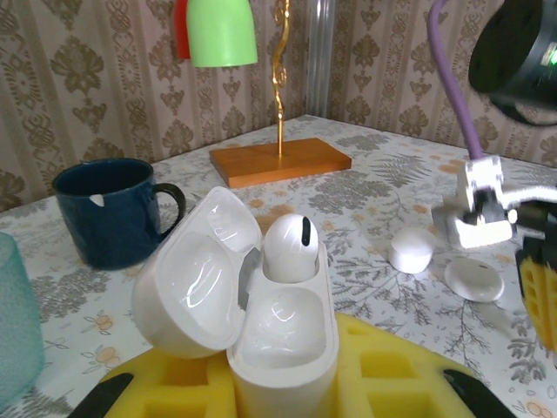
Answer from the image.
Prompt: How far from the camera would you say the charging case at (283, 340) is? I need it in mm. Just the number.
Response: 65

Prompt: Find the distance between the spot at pixel (64, 177) and the camera. I need it in mm. Just the number.
Response: 324

Prompt: If I'm looking through this camera, how far away is the green cup at (221, 30)? I need it in mm. Just the number.
Response: 371

Prompt: I want to know how far the dark blue mug at (108, 209) is from the camera. I need it in mm. Just the number.
Response: 296

Prompt: In this image, is the spot at pixel (247, 356) over 28 mm away from the camera? Write 1 for yes and 0 for no.
Response: 1

Prompt: Range to the spot at pixel (125, 62)? I need it in mm. Just the number.
Response: 503

